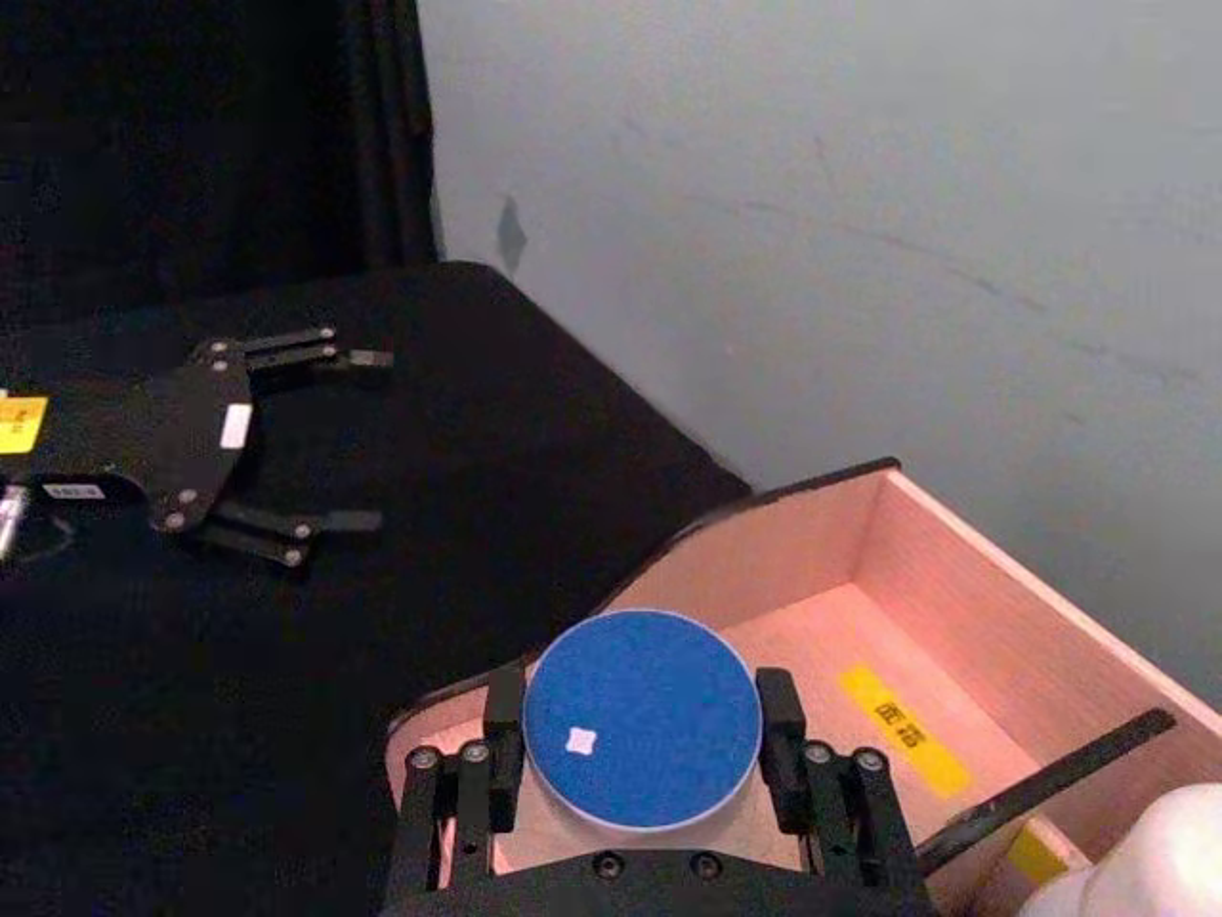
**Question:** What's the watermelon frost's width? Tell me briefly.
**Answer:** Best guess: 4.7 centimetres.

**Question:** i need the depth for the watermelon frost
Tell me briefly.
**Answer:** 14.7 centimetres, roughly.

